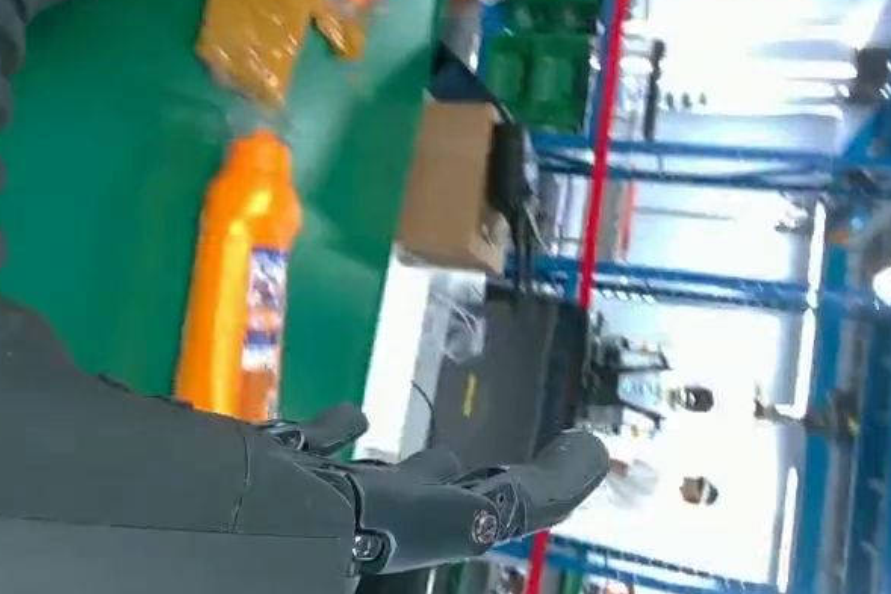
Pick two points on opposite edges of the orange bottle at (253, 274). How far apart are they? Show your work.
Physical size ≈ 7.0 cm
Edges: (195, 267), (286, 279)
Size in pixels = sqrt((286 - 195)^2 + (279 - 267)^2) = 92 px
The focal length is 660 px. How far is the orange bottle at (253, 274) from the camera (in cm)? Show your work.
Depth = focal length * physical size / size in pixels = 660 * 7.0 / 92 = 50.2 cm
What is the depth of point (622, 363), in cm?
396.5
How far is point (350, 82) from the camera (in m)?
0.746
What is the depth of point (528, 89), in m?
2.582
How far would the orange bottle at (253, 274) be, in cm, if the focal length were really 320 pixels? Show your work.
Depth = focal length * physical size / size in pixels = 320 * 7.0 / 92 = 24.3 cm
